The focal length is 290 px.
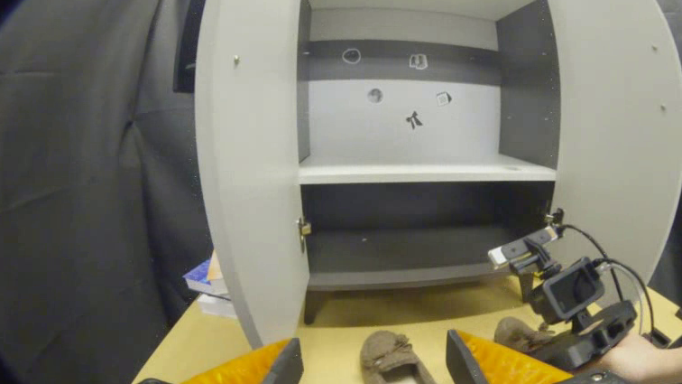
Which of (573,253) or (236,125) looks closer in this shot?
(236,125)

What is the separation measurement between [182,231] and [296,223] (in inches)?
25.72

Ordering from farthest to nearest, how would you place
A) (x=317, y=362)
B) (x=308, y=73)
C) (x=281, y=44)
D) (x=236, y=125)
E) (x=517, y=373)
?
(x=308, y=73) > (x=317, y=362) > (x=281, y=44) > (x=236, y=125) > (x=517, y=373)

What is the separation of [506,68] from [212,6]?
656 millimetres

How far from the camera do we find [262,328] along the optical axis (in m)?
0.25

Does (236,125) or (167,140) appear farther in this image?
(167,140)

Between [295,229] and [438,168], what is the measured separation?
25.2cm

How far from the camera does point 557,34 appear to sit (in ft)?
1.11

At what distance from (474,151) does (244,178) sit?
589 mm

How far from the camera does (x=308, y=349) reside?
1.479 ft

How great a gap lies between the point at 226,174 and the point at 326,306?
0.48m

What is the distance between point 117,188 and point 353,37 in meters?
0.82

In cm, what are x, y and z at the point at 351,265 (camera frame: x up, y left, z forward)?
(-15.6, -1.8, 52.6)

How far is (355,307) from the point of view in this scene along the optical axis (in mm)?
569

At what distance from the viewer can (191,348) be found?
45.7cm

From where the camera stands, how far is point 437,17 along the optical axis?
0.56 m

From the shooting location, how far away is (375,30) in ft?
1.89

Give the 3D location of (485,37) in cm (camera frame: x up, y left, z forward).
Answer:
(45.0, -35.7, 56.4)

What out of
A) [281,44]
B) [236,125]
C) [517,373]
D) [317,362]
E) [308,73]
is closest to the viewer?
[517,373]

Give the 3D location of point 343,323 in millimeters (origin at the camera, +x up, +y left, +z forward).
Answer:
(-298, 0, 520)

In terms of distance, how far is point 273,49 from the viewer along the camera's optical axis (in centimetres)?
27.6

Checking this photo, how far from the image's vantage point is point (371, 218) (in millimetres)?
693
